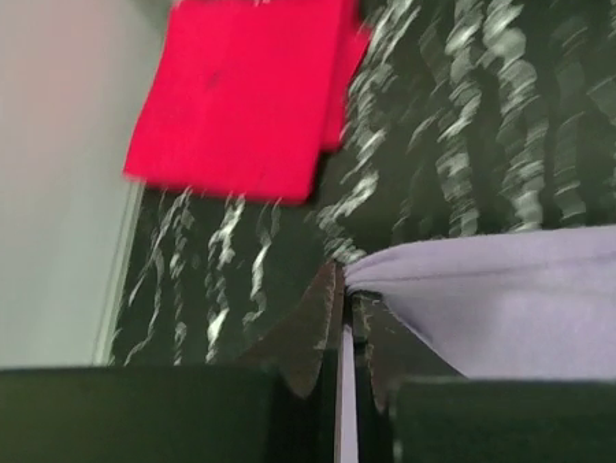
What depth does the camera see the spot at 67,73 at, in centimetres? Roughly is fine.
About 54 centimetres
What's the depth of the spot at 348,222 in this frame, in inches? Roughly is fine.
About 20 inches
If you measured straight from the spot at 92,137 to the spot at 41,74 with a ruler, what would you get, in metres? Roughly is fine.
About 0.08 metres
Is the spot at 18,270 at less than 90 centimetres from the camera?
Yep
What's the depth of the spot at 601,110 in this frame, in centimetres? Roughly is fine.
About 46 centimetres
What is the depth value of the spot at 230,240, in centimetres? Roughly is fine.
About 54 centimetres
